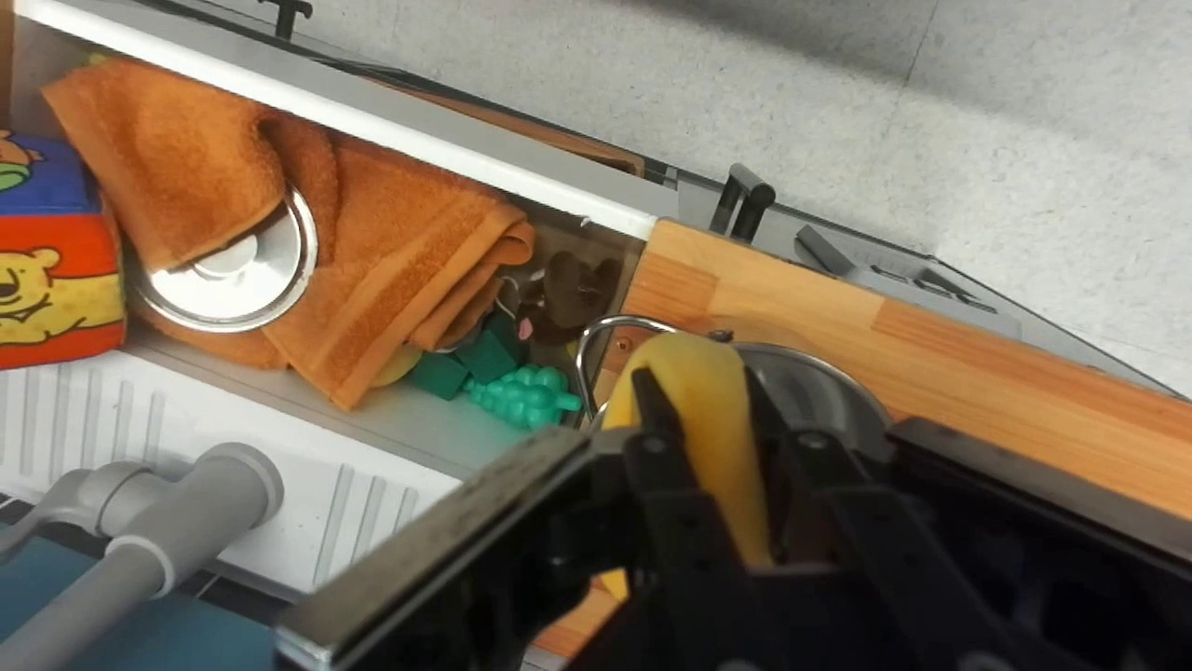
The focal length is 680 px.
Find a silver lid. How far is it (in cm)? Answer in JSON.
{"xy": [243, 280], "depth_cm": 39.9}
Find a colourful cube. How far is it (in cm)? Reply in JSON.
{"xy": [60, 243], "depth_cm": 32.2}
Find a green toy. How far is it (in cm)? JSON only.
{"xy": [527, 396], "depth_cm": 45.1}
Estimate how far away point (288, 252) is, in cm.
39.9
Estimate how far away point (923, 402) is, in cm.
33.4
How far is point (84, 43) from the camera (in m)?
0.374
